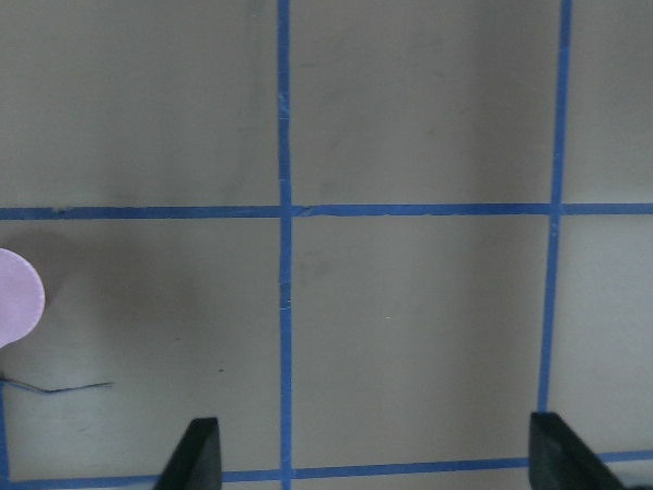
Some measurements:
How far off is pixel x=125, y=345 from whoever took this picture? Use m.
Roughly 0.445 m
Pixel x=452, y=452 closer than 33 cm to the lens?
No
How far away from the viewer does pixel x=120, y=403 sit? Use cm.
Roughly 45.1 cm
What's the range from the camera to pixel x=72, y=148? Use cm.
Roughly 42.3 cm
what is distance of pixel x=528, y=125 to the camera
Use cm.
Roughly 44.7 cm
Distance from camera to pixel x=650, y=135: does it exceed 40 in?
No
